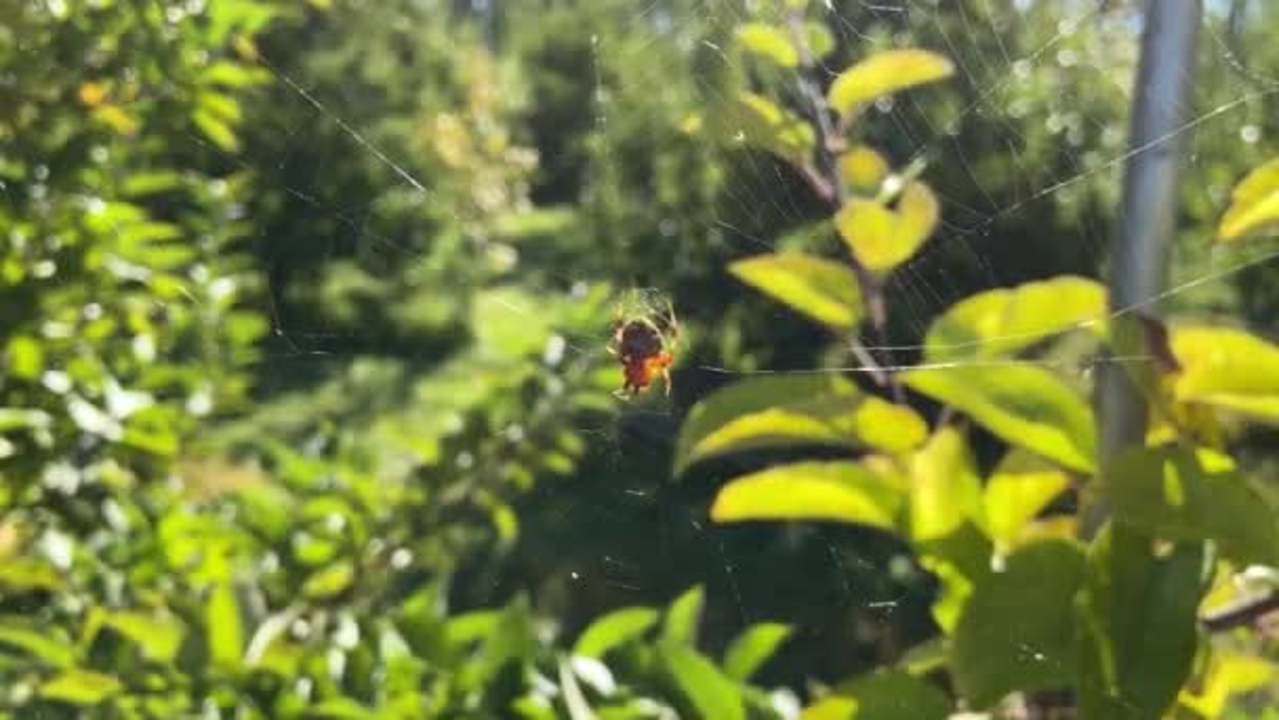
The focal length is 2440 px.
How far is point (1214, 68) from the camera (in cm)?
59.3
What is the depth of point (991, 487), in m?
0.783
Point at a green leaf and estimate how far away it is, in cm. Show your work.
Pixel: (794, 420)
Edge pixels: (684, 422), (918, 415)
Span in the image = sqrt((918 - 684)^2 + (422 - 415)^2) = 234 px
Physical span: about 7.3 cm
Distance from the camera = focal length * physical span / span in the image = 2440 * 7.3 / 234 = 76.1 cm
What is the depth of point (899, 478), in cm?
78.2
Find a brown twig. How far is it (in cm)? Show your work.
Pixel: (834, 198)
Edge pixels: (792, 13), (897, 401)
Span in the image = sqrt((897 - 792)^2 + (401 - 13)^2) = 402 px
Physical span: about 11.0 cm
Distance from the camera = focal length * physical span / span in the image = 2440 * 11.0 / 402 = 66.8 cm
